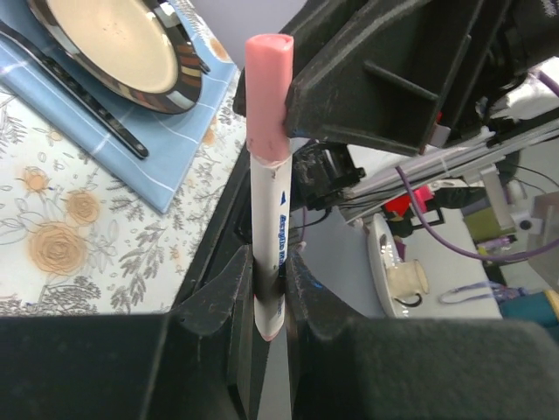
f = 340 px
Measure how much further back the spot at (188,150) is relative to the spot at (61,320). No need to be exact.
0.36 meters.
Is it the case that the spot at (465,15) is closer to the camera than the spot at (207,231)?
Yes.
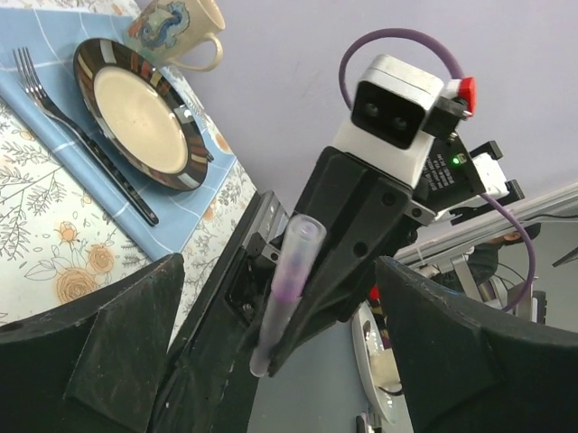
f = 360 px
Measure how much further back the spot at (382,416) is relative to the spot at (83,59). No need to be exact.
0.40 meters.
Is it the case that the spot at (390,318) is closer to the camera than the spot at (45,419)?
No.
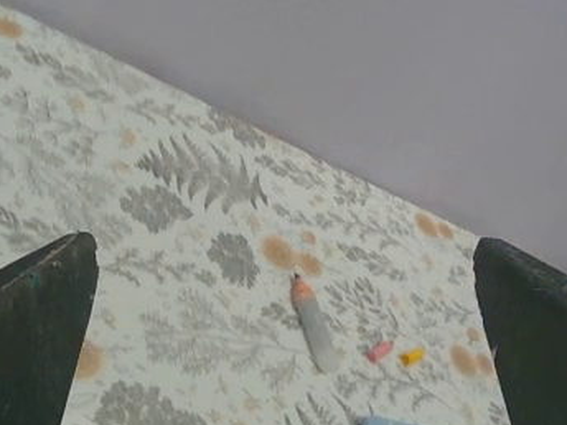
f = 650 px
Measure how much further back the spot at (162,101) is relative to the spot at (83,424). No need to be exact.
0.25 meters.
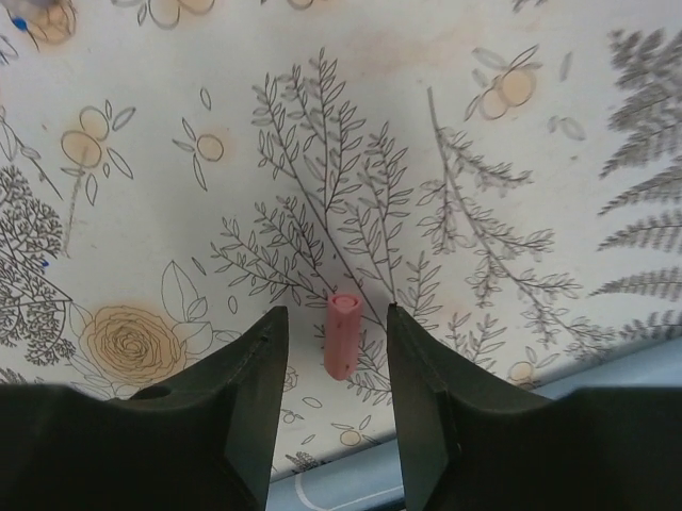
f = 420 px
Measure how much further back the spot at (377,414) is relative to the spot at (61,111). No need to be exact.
0.05 meters.
